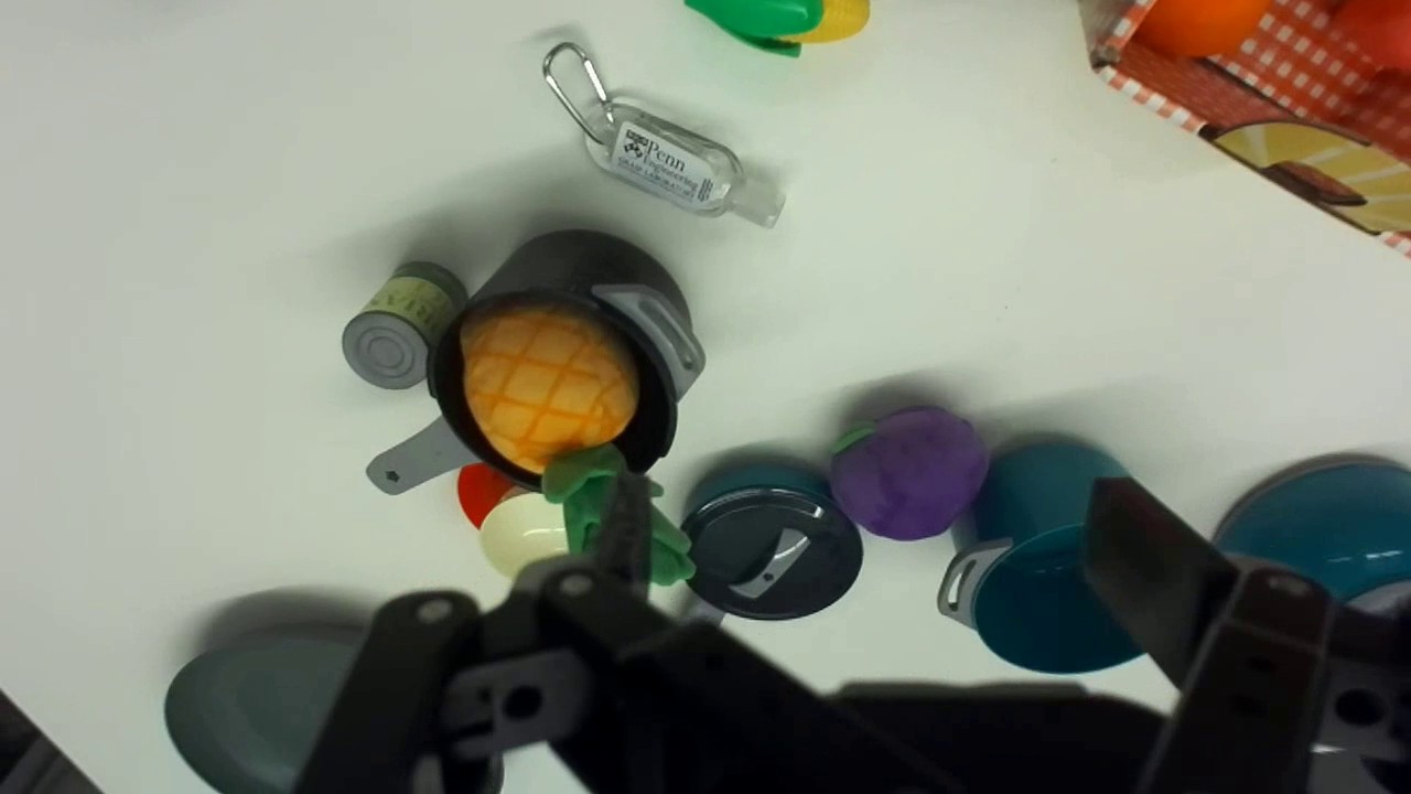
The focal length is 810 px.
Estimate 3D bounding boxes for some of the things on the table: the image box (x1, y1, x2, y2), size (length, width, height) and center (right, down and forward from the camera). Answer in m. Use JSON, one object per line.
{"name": "hand sanitizer bottle", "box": [543, 42, 784, 228], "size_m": [0.126, 0.037, 0.020], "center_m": [-0.022, -0.116, 0.383]}
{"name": "purple toy vegetable", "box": [830, 406, 989, 540], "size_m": [0.076, 0.058, 0.063], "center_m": [0.109, 0.034, 0.445]}

